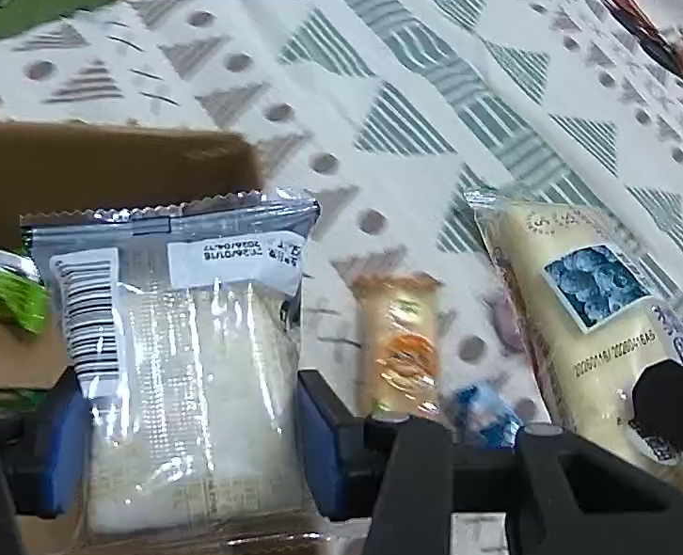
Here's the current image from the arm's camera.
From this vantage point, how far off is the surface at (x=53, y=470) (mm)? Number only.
94
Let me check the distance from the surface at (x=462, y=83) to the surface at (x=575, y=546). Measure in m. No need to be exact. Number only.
0.48
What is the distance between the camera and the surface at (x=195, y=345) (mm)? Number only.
139
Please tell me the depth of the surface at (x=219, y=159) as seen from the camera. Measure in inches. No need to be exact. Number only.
12
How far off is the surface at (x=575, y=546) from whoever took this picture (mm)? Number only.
70
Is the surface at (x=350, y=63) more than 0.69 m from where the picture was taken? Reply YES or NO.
NO.
